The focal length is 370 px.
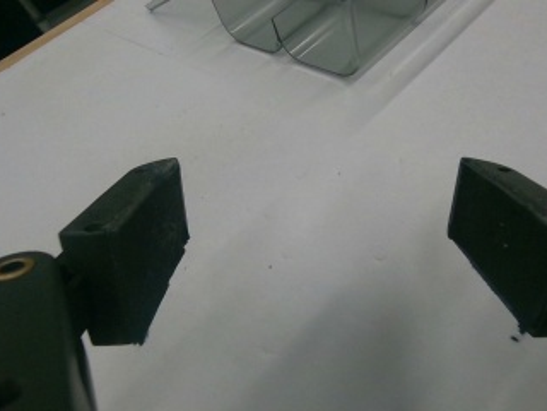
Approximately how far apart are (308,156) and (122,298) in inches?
4.55

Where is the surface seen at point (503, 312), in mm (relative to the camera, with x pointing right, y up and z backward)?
(71, -33, -109)

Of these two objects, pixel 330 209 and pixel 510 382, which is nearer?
pixel 510 382

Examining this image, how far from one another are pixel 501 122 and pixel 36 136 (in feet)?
0.92

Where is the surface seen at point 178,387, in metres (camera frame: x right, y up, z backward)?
(-0.032, -0.061, -0.127)

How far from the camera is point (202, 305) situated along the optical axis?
0.469 feet

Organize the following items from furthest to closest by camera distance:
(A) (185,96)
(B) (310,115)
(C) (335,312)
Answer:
(A) (185,96) → (B) (310,115) → (C) (335,312)

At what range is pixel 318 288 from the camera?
5.23 inches

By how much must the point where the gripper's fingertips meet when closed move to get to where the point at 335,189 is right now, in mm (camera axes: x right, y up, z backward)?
(14, 3, -50)

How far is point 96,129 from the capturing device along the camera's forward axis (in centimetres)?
24.4

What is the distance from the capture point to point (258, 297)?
13.8 centimetres

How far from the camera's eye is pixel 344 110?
0.18 m

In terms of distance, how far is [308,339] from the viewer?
0.403ft

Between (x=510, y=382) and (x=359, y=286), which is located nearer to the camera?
(x=510, y=382)

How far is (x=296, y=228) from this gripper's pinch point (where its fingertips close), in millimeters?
46

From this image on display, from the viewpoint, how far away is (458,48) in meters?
0.19

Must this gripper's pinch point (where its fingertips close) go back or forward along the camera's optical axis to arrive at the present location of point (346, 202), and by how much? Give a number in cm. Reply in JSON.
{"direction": "forward", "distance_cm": 4.4}

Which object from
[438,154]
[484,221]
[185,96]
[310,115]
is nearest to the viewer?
[484,221]

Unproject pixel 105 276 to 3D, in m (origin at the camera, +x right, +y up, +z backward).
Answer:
(-0.033, -0.014, -0.075)

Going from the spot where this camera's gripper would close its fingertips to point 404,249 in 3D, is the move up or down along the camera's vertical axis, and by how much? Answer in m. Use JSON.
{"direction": "down", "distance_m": 0.020}

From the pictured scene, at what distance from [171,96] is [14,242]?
0.12 m

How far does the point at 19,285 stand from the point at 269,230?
9.7 centimetres

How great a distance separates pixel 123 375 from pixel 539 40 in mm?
237

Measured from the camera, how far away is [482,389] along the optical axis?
0.10 metres

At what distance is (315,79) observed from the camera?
0.21m

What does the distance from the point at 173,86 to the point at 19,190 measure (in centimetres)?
11.0

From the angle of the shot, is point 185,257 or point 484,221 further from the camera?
point 185,257
